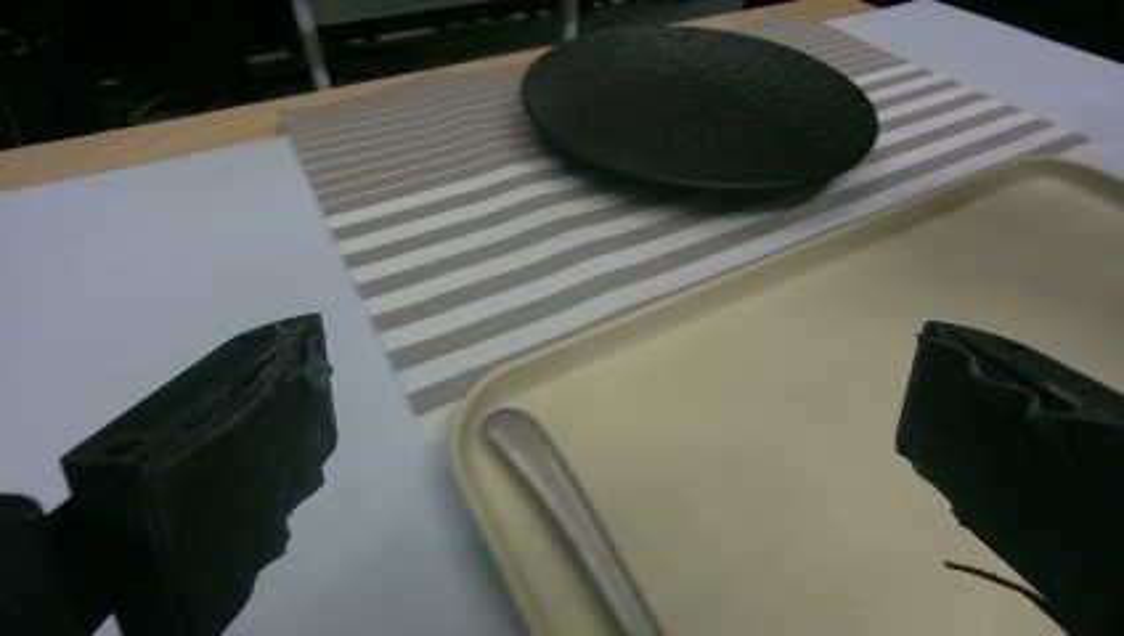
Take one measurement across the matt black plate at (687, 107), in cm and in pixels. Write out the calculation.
Physical span ≈ 20.3 cm
Opposite edges: (522, 88), (875, 128)
Apparent span = √((875 − 522)² + (128 − 88)²) = 355 px
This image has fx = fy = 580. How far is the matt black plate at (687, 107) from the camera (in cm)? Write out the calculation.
Distance from the camera = focal length × physical span ÷ apparent span = 580 × 20.3 ÷ 355 = 33.2 cm
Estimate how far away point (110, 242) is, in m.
0.272
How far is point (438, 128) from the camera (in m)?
0.354
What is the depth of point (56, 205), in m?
0.291
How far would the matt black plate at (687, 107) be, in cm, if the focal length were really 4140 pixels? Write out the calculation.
Distance from the camera = focal length × physical span ÷ apparent span = 4140 × 20.3 ÷ 355 = 236.7 cm
